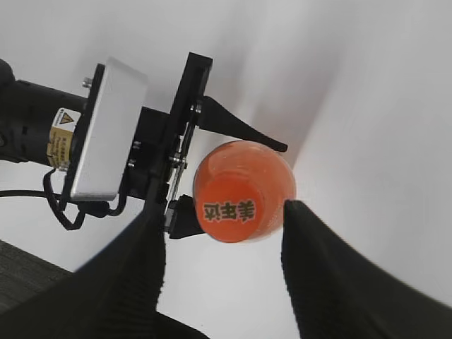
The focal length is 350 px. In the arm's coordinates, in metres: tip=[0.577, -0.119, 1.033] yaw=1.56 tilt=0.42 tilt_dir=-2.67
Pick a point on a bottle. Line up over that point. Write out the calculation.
Bottle: pixel (244, 183)
Going straight down, the gripper lands at: (235, 212)
Error right in the image ≈ 0.004 m
Error up in the image ≈ 0.012 m
Image right, in the arm's axes = (cos(yaw), sin(yaw)) = (cos(1.56), sin(1.56)) = (0.011, 1.000)
Image up, in the arm's axes = (-sin(yaw), cos(yaw)) = (-1.000, 0.011)
Move = error right × image right + error up × image up = 0.004 × (0.011, 1.000) + 0.012 × (-1.000, 0.011) = (-0.012, 0.004) m
Goal = tip + move = (0.577, -0.119) + (-0.012, 0.004) = (0.565, -0.115) m
Length of the move = √((-0.012)² + 0.004²) = 0.013 m
Lined up already (within 0.02 m)? 0.013 < 0.02, so yes
